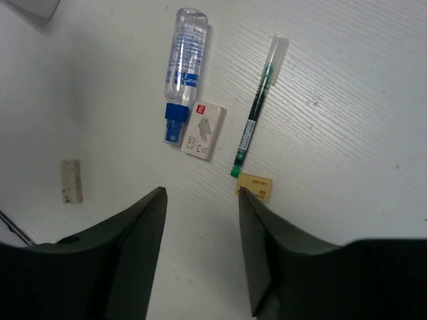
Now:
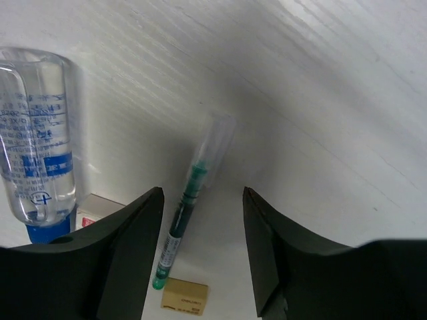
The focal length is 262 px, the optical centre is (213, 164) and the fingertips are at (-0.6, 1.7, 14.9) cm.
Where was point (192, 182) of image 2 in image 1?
[265, 77]
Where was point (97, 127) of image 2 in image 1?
[214, 58]
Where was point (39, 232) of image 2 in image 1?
[172, 109]
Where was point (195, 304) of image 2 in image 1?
[262, 185]
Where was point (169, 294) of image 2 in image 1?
[243, 176]
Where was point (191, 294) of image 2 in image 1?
[259, 178]
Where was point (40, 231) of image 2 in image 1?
[173, 108]
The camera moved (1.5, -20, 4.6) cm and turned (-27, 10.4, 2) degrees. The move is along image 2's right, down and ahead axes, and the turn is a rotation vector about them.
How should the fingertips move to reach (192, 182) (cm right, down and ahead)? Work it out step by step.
Same point in image 1: (265, 77)
Lens distortion: small
Without the rotation = (265, 77) rotated by (27, -10.4, -2) degrees = (219, -99)
Shift in y = -99 - 182 = -281 px
Pixels from centre = -99 - 164 = -263 px
Depth = (focal length * move down - pixels from centre * move ahead) / shift = (262 * (-20) - (-263) * 4.6) / (-281) = (-5240 - (-1209.8)) / (-281) = -4030.2 / (-281) = 14.3 cm
Right of the camera = (x - centre x) * depth / focal length = (192 - 213) * 14.3 / 262 = -1.1 cm
Down from the camera = (y - centre y) * depth / focal length = (182 - 164) * 14.3 / 262 = 1.0 cm
Offset = (right, down, depth) - fingertips = (-1.1, 1.0, 14.3) - (-0.6, 1.7, 14.9) = (-0.5, -0.7, -0.6) cm
Is that point where the fingertips would close? yes
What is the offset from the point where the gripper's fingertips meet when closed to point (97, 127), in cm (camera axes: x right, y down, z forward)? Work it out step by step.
Same point in image 1: (214, 58)
Lens distortion: small
Without the rotation = (214, 58) rotated by (27, -10.4, -2) degrees = (147, -142)
Shift in y = -142 - 127 = -269 px
Pixels from centre = -142 - 164 = -306 px
Depth = (focal length * move down - pixels from centre * move ahead) / shift = (262 * (-20) - (-306) * 4.6) / (-269) = (-5240 - (-1407.6)) / (-269) = -3832.4 / (-269) = 14.2 cm
Right of the camera = (x - centre x) * depth / focal length = (97 - 213) * 14.2 / 262 = -6.3 cm
Down from the camera = (y - centre y) * depth / focal length = (127 - 164) * 14.2 / 262 = -2.0 cm
Offset = (right, down, depth) - fingertips = (-6.3, -2.0, 14.2) - (-0.6, 1.7, 14.9) = (-5.7, -3.7, -0.7) cm
Is that point where the fingertips would close? no
